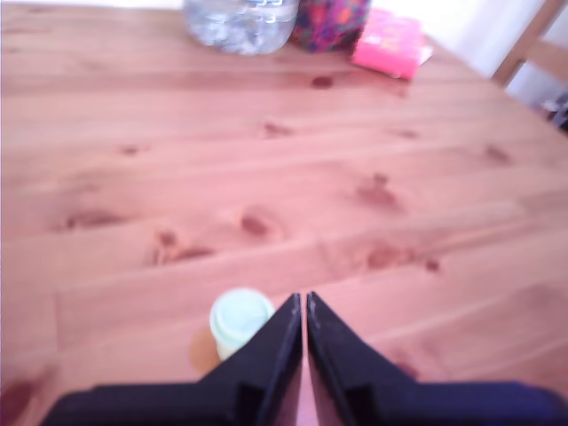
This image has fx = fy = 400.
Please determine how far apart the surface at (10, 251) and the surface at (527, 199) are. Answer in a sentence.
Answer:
Taking depth into account, the surface at (10, 251) and the surface at (527, 199) are 46.9 centimeters apart.
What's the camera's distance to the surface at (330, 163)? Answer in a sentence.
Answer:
Looking through the camera, the surface at (330, 163) is about 40.7 centimeters away.
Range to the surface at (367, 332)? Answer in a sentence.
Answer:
The estimated depth of the surface at (367, 332) from the camera is 27.6 centimeters.
